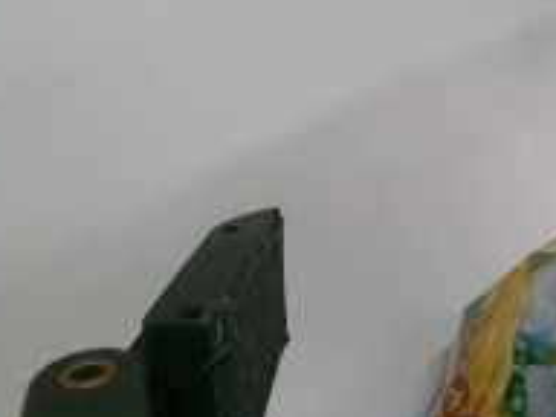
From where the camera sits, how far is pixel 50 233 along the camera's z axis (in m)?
0.214

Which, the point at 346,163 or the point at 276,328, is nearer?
the point at 276,328

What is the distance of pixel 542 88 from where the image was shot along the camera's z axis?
0.320 meters

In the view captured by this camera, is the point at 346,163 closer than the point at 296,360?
No

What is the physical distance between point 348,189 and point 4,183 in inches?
4.71

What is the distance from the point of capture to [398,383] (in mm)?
212

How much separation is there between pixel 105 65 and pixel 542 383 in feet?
0.643

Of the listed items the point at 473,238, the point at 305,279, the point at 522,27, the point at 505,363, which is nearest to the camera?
the point at 505,363

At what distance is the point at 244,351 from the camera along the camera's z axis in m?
0.084

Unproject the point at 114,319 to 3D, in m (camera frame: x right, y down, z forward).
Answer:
(-0.049, 0.035, 0.203)

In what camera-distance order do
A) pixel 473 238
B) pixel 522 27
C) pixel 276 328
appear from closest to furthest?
pixel 276 328, pixel 473 238, pixel 522 27

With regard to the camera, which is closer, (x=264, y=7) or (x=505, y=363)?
(x=505, y=363)

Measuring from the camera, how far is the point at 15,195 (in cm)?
21.8

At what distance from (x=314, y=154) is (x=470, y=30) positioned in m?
0.134

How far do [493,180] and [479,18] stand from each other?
0.110 metres

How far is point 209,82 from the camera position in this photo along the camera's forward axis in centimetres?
26.5

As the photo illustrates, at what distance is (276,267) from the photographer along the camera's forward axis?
102mm

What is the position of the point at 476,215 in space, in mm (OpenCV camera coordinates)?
(85, 3, 262)

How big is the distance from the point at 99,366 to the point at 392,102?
0.232 meters

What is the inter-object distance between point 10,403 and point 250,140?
124 millimetres

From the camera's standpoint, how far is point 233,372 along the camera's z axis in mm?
80

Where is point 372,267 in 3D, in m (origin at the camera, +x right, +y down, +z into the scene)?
(0.036, 0.023, 0.235)

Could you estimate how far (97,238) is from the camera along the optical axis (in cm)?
21.6
